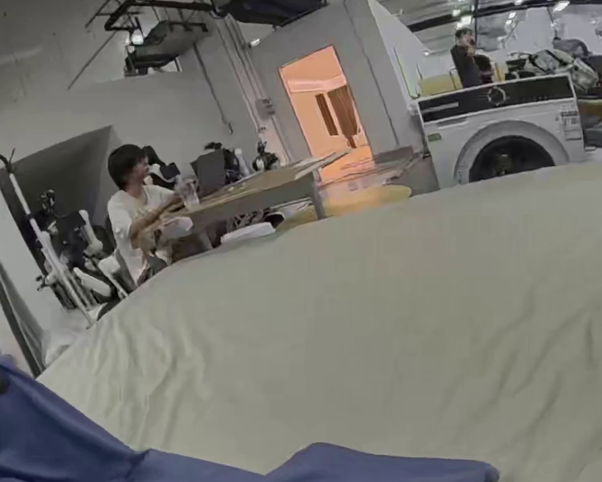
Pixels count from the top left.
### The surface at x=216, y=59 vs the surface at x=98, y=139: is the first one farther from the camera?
yes

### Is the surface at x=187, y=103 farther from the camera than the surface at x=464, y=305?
yes

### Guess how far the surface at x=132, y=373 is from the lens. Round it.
0.6 m

